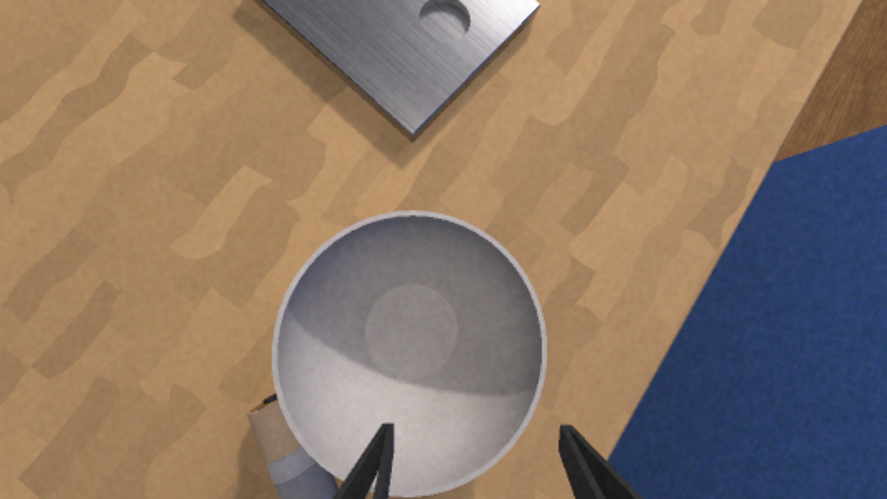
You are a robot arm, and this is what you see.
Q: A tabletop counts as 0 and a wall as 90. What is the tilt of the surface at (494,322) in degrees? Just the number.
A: 52
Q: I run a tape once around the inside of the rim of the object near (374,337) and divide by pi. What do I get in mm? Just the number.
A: 80
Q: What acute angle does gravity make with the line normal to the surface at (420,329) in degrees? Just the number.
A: 0
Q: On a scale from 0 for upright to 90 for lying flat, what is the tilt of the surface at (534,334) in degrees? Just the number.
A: 8
